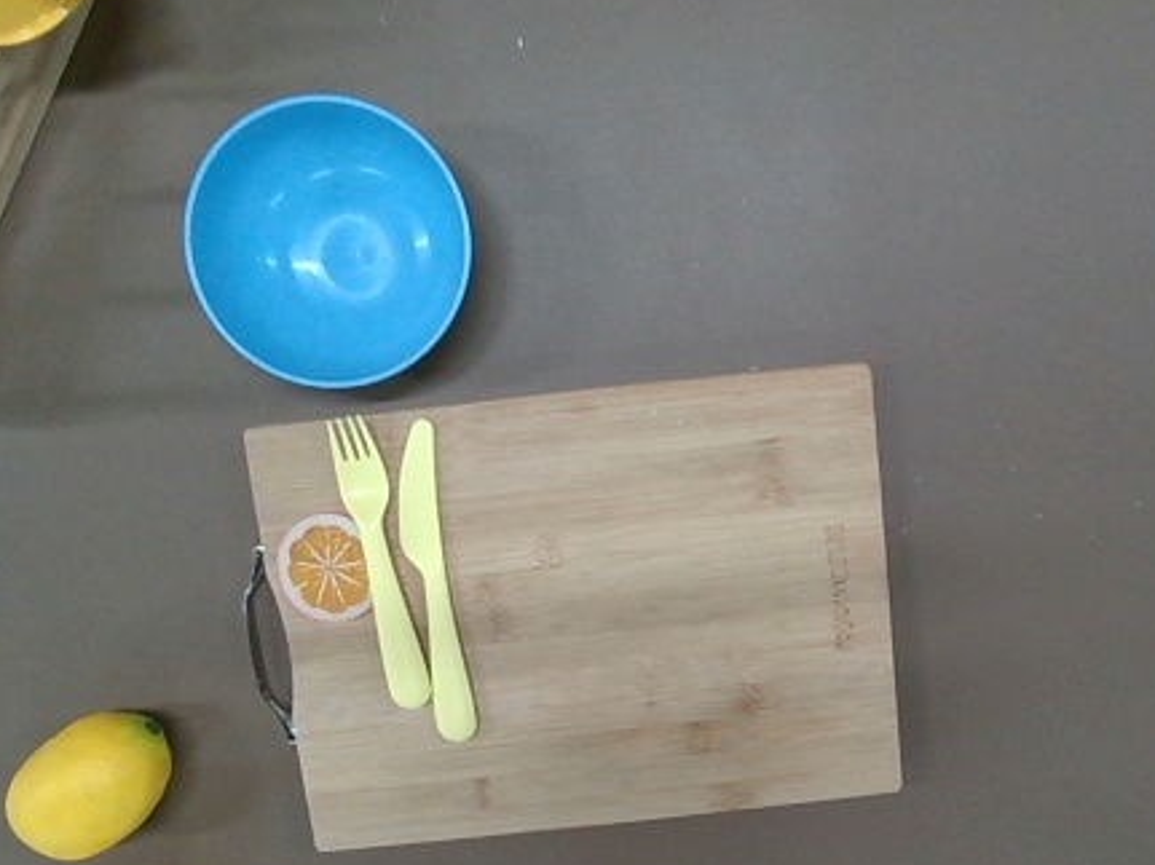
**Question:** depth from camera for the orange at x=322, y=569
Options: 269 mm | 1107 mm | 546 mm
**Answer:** 546 mm

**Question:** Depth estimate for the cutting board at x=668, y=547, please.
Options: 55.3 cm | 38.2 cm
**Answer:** 55.3 cm

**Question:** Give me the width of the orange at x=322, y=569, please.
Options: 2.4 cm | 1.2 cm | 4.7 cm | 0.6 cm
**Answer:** 4.7 cm

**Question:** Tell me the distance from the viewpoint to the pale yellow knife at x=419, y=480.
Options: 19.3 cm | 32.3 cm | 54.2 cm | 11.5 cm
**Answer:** 54.2 cm

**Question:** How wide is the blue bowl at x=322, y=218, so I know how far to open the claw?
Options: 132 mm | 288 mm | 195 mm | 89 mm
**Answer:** 132 mm

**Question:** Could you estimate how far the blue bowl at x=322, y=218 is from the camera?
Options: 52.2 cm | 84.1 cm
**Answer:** 52.2 cm

